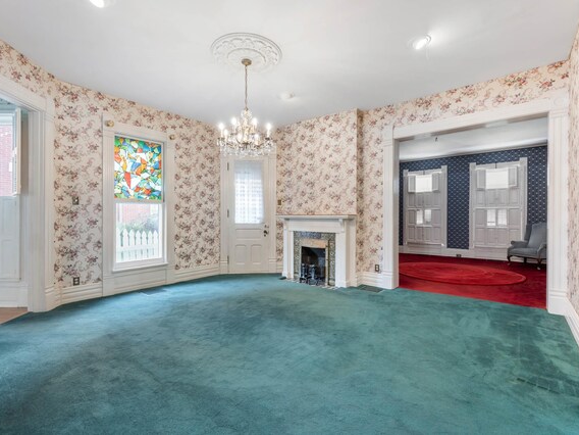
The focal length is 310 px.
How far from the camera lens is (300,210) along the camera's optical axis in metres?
5.53

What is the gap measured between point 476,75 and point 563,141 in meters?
1.16

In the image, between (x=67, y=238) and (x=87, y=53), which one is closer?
(x=87, y=53)

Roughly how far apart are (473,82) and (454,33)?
4.31ft

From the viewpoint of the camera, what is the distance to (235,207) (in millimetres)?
5620

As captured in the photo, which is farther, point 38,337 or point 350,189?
point 350,189

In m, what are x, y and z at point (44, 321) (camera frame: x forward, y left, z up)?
(3.06, 2.54, -1.07)

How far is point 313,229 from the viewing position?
5087mm

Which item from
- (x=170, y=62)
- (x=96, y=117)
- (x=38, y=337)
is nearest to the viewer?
(x=38, y=337)

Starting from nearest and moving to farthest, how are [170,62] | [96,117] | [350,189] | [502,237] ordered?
[170,62] < [96,117] < [350,189] < [502,237]

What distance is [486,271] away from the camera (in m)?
6.18

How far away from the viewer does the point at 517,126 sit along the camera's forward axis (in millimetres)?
6073

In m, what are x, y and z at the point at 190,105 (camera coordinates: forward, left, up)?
(4.52, 1.49, 1.67)

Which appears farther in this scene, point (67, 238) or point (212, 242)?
point (212, 242)

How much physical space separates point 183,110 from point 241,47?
2158 millimetres

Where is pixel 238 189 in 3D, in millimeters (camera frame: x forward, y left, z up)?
(5633, 962, 519)

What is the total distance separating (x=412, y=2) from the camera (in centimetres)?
243

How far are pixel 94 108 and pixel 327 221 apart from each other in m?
3.67

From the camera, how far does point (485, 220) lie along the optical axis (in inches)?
316

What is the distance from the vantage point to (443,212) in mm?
8644

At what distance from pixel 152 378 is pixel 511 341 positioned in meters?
2.90

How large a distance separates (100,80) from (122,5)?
1.61 m

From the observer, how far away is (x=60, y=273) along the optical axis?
3677mm
